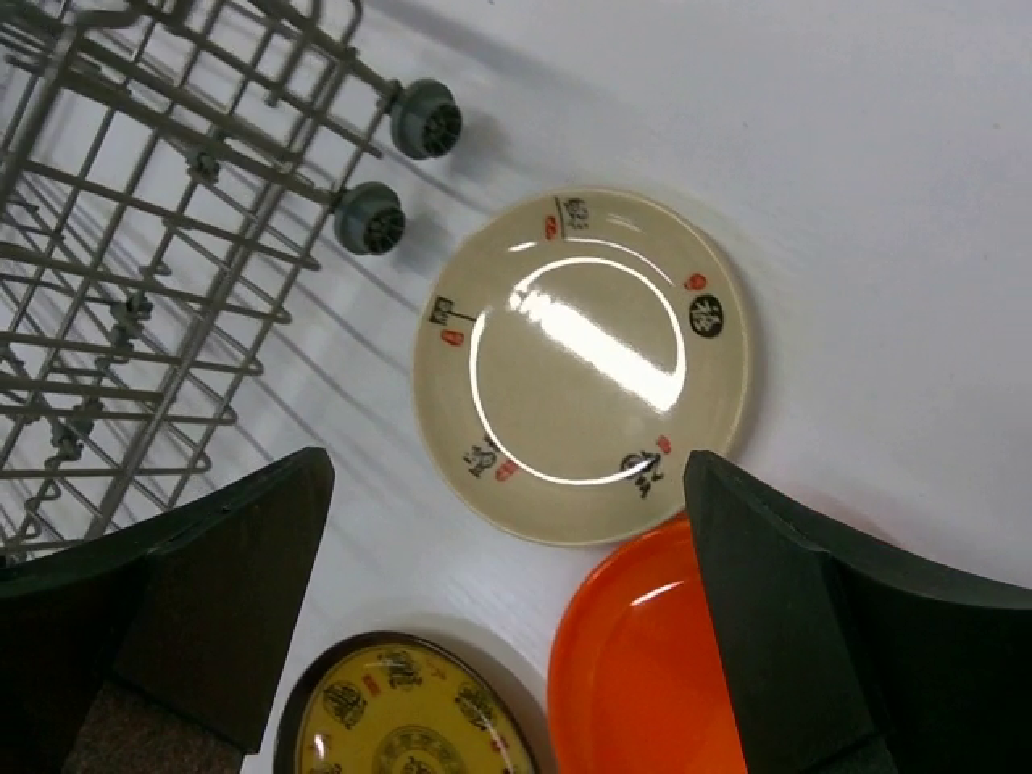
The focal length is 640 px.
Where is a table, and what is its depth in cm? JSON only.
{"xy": [903, 162], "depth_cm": 23.5}
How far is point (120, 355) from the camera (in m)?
0.363
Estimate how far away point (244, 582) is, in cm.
10.4
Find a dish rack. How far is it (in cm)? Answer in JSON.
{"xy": [131, 212], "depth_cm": 41.6}
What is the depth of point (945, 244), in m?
0.228
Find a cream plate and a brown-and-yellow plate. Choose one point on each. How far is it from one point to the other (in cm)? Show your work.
Cream plate: at (581, 363), depth ≈ 28.1 cm
Brown-and-yellow plate: at (405, 728), depth ≈ 29.8 cm
Gap across the image ≈ 19.1 cm
Depth gap = 29.8 - 28.1 = 1.7 cm
Distance = √(gap across the image² + depth gap²) = √(19.1² + 1.7²) = 19.2 cm
